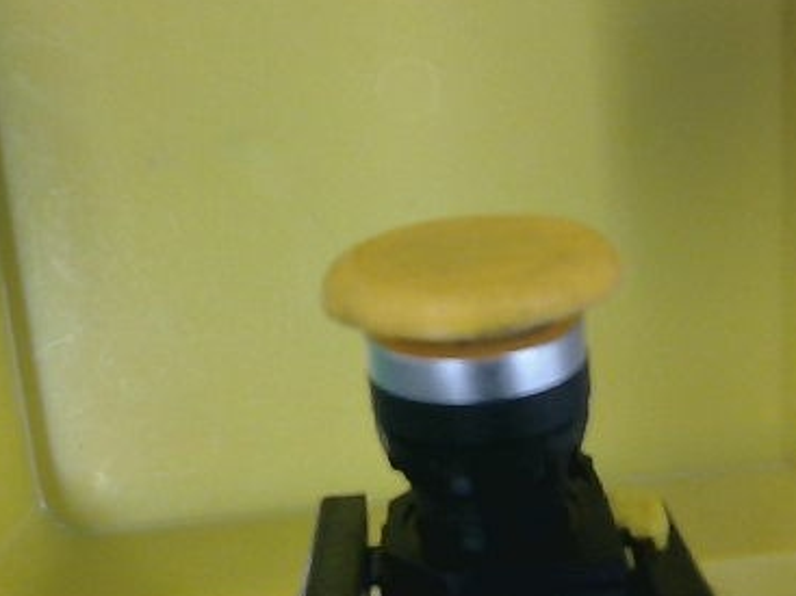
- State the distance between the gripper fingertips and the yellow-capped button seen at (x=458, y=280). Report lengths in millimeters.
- 54 millimeters
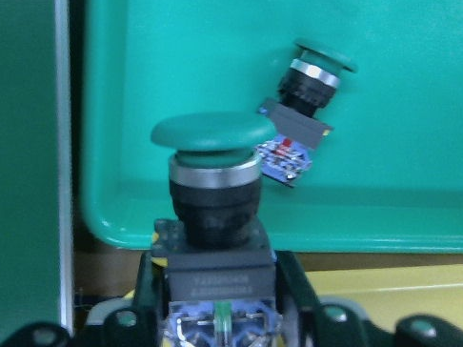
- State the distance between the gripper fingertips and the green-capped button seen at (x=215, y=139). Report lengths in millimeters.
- 57 millimeters
